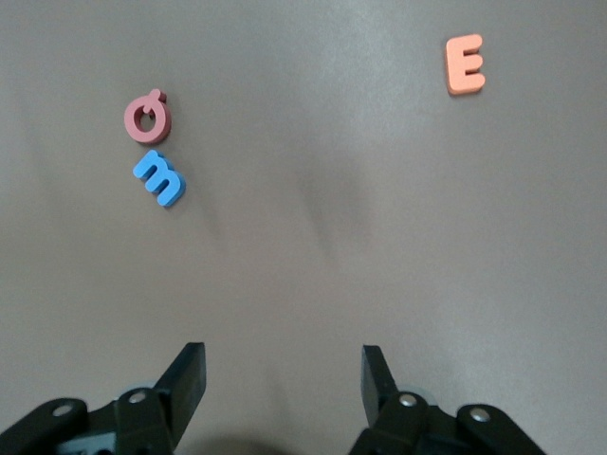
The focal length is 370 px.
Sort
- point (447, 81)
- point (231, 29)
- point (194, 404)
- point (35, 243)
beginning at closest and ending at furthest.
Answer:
point (194, 404)
point (447, 81)
point (231, 29)
point (35, 243)

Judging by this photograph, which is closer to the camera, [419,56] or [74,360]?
[419,56]

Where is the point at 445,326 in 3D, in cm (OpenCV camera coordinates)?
(9.1, 6.2, 23.9)

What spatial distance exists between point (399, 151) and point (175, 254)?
17.4 cm

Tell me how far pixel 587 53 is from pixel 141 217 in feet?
1.012

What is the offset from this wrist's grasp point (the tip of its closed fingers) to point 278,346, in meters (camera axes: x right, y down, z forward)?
(-0.010, 0.019, 0.096)

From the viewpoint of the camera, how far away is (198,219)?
0.868 ft

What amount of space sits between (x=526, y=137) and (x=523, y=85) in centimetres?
3.2

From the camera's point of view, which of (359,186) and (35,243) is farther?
(35,243)

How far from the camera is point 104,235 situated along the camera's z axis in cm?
27.9

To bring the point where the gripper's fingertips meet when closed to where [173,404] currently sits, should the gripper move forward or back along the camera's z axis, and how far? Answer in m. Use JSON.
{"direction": "back", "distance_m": 0.045}

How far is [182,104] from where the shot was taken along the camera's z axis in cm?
26.1

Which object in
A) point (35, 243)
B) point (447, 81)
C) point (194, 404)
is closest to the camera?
point (194, 404)

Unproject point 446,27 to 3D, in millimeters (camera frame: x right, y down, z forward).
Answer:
(87, -128, 228)

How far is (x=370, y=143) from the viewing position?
0.788ft

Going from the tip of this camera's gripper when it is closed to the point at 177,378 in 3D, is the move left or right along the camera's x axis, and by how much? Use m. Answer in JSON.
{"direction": "left", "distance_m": 0.033}

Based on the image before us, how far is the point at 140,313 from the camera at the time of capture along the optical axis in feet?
0.911

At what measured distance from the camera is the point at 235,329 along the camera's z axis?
265 millimetres

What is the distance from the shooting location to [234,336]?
0.871 feet

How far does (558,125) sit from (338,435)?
24.8 centimetres

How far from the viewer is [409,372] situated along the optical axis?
0.805 ft

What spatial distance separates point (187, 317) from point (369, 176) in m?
0.166

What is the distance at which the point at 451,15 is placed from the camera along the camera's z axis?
226mm

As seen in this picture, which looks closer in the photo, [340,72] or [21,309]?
[340,72]

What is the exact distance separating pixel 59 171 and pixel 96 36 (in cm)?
10.5

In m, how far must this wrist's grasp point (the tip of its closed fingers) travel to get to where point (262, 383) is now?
0.113

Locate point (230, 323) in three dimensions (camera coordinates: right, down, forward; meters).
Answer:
(-0.055, 0.067, 0.265)
